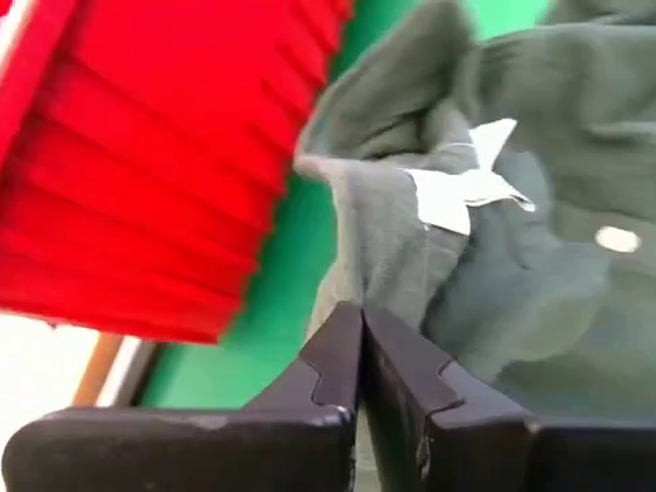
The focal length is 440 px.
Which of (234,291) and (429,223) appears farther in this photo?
(234,291)

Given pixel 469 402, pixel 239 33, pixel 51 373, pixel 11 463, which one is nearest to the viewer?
pixel 11 463

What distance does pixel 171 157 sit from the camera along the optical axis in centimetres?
25.3

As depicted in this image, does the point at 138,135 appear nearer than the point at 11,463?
No

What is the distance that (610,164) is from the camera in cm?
23.7

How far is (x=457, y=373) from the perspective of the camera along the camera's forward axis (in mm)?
70

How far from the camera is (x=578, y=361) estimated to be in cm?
22.0

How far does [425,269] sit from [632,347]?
115 mm

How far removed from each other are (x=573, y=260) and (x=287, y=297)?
195mm

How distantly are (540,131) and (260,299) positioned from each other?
0.746 ft

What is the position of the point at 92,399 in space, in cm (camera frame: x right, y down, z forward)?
(-22.9, 14.9, 41.5)

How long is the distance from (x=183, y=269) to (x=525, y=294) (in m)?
0.20

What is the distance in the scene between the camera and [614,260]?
227mm

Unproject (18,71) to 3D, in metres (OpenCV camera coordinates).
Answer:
(-0.127, -0.071, 0.174)

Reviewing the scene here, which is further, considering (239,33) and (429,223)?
(239,33)

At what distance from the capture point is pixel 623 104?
0.24 meters

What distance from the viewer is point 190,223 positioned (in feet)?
0.90

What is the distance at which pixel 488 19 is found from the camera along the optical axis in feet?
1.06

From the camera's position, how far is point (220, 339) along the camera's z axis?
0.36m

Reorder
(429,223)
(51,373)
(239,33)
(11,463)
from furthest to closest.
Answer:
(51,373), (239,33), (429,223), (11,463)

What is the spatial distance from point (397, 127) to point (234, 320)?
208mm

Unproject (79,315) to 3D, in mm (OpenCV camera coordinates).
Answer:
(-134, 37, 231)

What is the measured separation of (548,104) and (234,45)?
0.19m
